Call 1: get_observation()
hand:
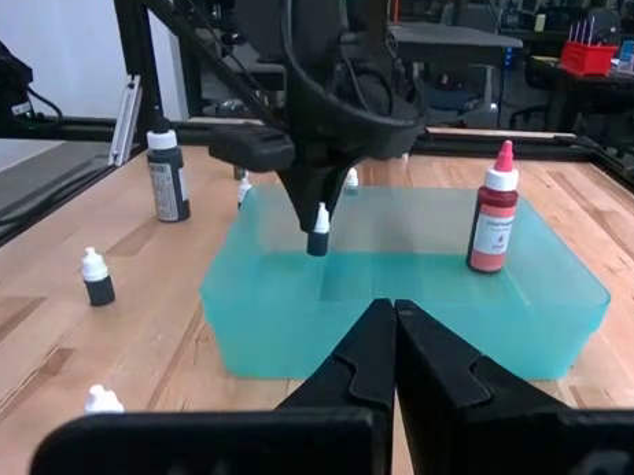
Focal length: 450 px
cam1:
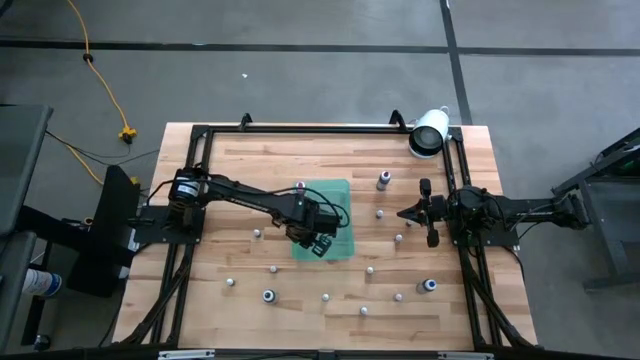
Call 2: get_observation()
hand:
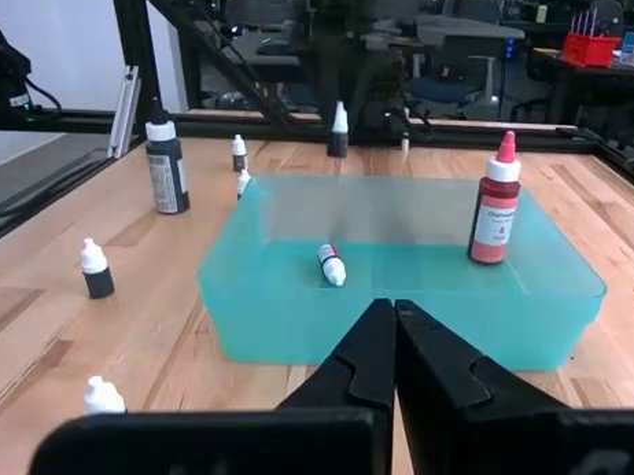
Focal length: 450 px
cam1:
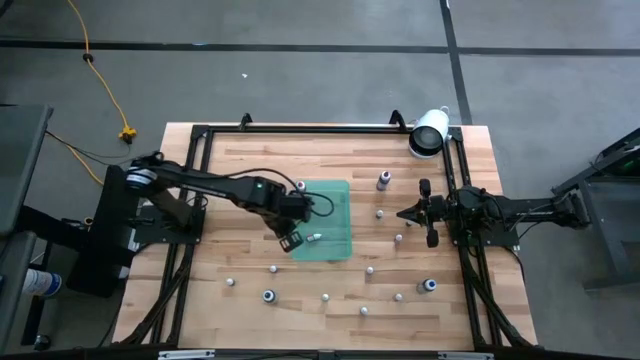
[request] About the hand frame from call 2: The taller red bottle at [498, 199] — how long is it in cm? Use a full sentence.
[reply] From one end to the other, the taller red bottle at [498, 199] is roughly 11.9 cm.
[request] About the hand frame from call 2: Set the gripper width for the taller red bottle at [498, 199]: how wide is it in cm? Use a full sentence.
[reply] The estimated width of the taller red bottle at [498, 199] is 3.3 cm.
